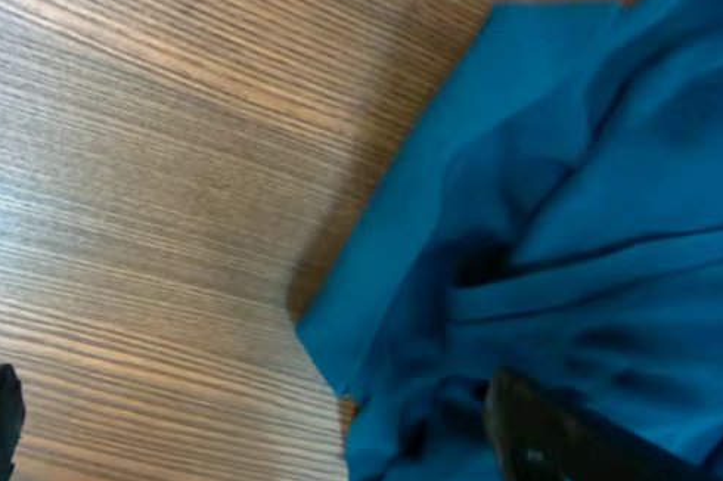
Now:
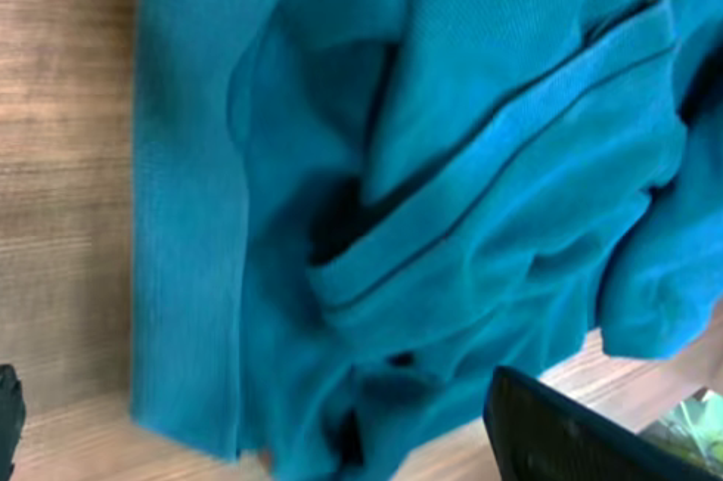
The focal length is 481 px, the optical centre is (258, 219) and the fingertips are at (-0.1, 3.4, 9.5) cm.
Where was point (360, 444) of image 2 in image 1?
[423, 445]
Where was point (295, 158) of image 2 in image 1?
[472, 214]
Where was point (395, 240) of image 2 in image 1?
[517, 295]
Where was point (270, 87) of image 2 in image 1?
[479, 165]
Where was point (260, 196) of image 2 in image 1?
[440, 227]
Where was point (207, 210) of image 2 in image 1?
[405, 221]
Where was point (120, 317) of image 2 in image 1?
[321, 265]
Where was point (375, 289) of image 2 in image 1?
[488, 322]
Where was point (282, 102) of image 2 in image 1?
[482, 177]
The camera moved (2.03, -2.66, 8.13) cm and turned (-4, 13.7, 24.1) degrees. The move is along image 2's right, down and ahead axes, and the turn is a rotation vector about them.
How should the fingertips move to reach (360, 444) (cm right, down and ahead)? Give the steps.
In image 1: (423, 445)
Lens distortion: small
With the camera's turn undone = (423, 445) rotated by (4, -13.7, -24.1) degrees = (366, 337)
Disparity in y = 337 - 444 = -107 px
Pixels from centre = 337 - 219 = 118 px
Depth = (focal length × move down - pixels from centre × move ahead) / disparity = (481 × (-2.66) - 118 × 8.13) / (-107) = (-1279.46 - 959.34) / (-107) = -2238.8 / (-107) = 20.9 cm
Right of the camera = (x - centre x) × depth / focal length = (360 - 258) × 20.9 / 481 = 4.4 cm
Down from the camera = (y - centre y) × depth / focal length = (444 - 219) × 20.9 / 481 = 9.8 cm
From the fingertips = (right, down, depth) - fingertips = (4.4, 9.8, 20.9) - (-0.1, 3.4, 9.5) = (4.5, 6.4, 11.4) cm
Between the fingers? no
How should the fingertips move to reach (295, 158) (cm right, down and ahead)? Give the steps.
In image 1: (472, 214)
Lens distortion: small
With the camera's turn undone = (472, 214) rotated by (4, -13.7, -24.1) degrees = (324, 124)
Disparity in y = 124 - 158 = -34 px
Pixels from centre = 124 - 219 = -95 px
Depth = (focal length × move down - pixels from centre × move ahead) / disparity = (481 × (-2.66) - (-95) × 8.13) / (-34) = (-1279.46 - (-772.35)) / (-34) = -507.11 / (-34) = 14.9 cm
Right of the camera = (x - centre x) × depth / focal length = (295 - 258) × 14.9 / 481 = 1.1 cm
Down from the camera = (y - centre y) × depth / focal length = (158 - 219) × 14.9 / 481 = -1.9 cm
From the fingertips = (right, down, depth) - fingertips = (1.1, -1.9, 14.9) - (-0.1, 3.4, 9.5) = (1.2, -5.3, 5.4) cm
Between the fingers? no
